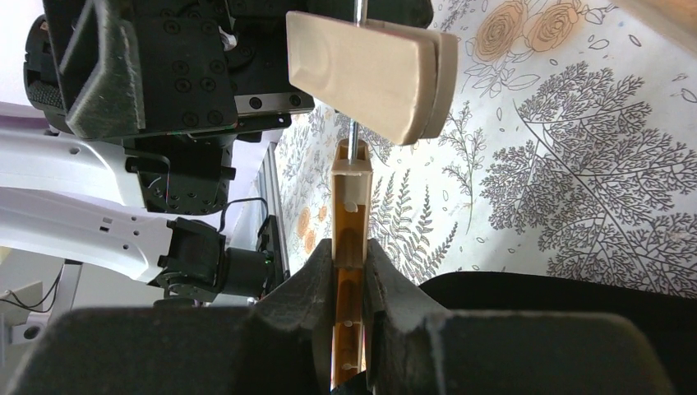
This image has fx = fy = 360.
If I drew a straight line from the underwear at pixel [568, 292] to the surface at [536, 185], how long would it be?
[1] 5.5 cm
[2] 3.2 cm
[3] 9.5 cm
1
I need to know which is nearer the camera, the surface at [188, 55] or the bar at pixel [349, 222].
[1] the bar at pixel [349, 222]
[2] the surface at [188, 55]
1
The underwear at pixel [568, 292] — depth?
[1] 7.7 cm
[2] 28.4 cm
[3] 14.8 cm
3
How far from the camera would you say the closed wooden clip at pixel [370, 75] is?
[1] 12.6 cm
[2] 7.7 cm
2
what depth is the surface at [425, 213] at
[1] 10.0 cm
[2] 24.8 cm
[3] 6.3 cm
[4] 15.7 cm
2
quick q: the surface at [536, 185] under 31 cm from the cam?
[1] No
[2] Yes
2
